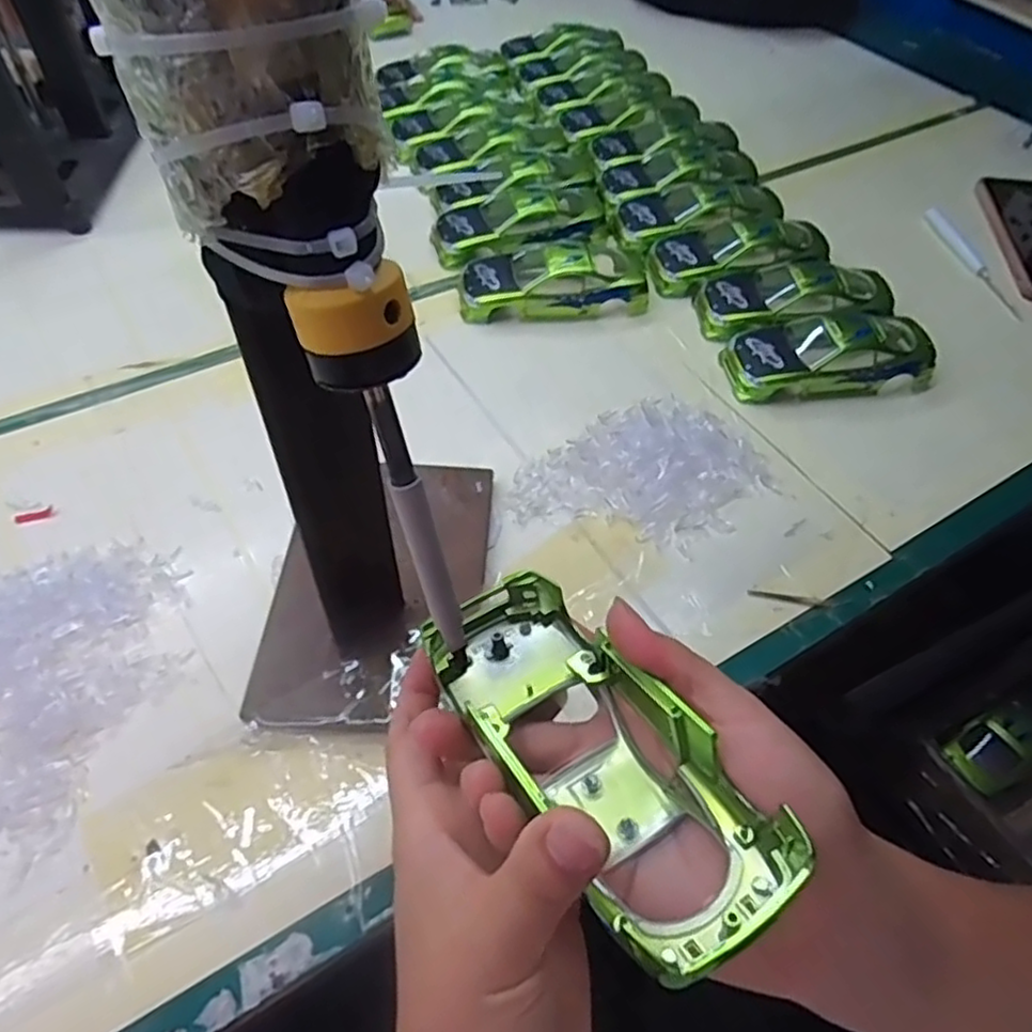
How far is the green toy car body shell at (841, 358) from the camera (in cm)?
47.3
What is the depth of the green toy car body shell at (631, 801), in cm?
22.3
